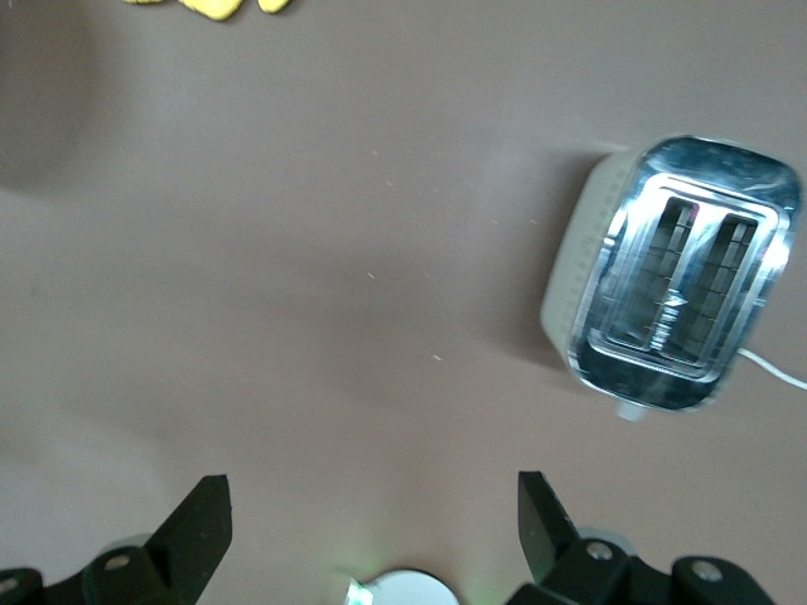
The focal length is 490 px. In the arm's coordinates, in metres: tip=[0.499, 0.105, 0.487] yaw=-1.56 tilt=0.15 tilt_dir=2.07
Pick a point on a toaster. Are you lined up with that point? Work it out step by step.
Toaster: at (676, 245)
Spot straight below the gripper: (443, 282)
Gap right in the image ≈ 0.221 m
Gap up in the image ≈ 0.058 m
Image right, in the arm's axes = (cos(yaw), sin(yaw)) = (cos(-1.56), sin(-1.56)) = (0.011, -1.000)
Image up, in the arm's axes = (-sin(yaw), cos(yaw)) = (1.000, 0.011)
Move = gap right × image right + gap up × image up = 0.221 × (0.011, -1.000) + 0.058 × (1.000, 0.011) = (0.060, -0.220) m
Target = tip + move = (0.499, 0.105) + (0.060, -0.220) = (0.559, -0.115) m
Length of the move = √(0.060² + (-0.220)²) = 0.228 m
Lined up (within 0.02 m)? 0.228 ≥ 0.02, so no
